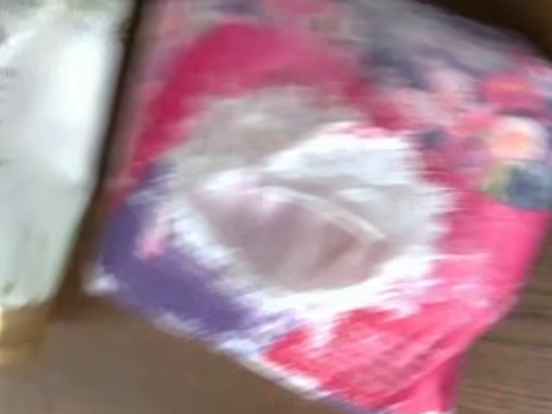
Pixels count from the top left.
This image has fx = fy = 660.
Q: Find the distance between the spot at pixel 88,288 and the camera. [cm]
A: 29.7 centimeters
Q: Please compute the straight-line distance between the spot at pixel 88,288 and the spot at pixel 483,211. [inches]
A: 7.3 inches
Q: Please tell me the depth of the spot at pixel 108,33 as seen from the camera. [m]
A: 0.249 meters
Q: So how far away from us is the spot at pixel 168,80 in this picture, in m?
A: 0.206 meters
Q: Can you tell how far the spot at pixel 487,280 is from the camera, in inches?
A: 7.3 inches
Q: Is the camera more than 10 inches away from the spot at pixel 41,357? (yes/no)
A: Yes
